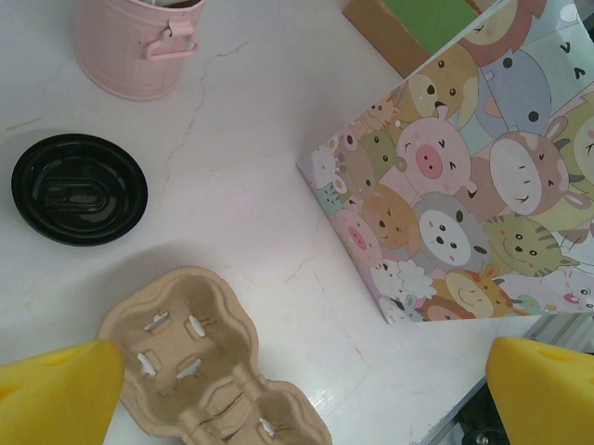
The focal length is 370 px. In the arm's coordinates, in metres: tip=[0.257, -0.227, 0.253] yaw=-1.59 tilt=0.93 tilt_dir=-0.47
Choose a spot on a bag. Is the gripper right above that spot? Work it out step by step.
Bag: pixel (464, 167)
Spot straight below the gripper: (153, 357)
Offset right in the image ≈ 0.166 m
Offset up in the image ≈ 0.126 m
Image right, in the arm's axes = (cos(yaw), sin(yaw)) = (cos(-1.59), sin(-1.59)) = (-0.019, -1.000)
Image up, in the arm's axes = (-sin(yaw), cos(yaw)) = (1.000, -0.019)
Move = offset right · image right + offset up · image up = 0.166 · (-0.019, -1.000) + 0.126 · (1.000, -0.019) = (0.123, -0.168) m
New position = tip + move = (0.257, -0.227) + (0.123, -0.168) = (0.380, -0.395) m
Length of the move = √(0.123² + (-0.168)²) = 0.208 m
Lined up (within 0.02 m)? 0.208 ≥ 0.02, so no
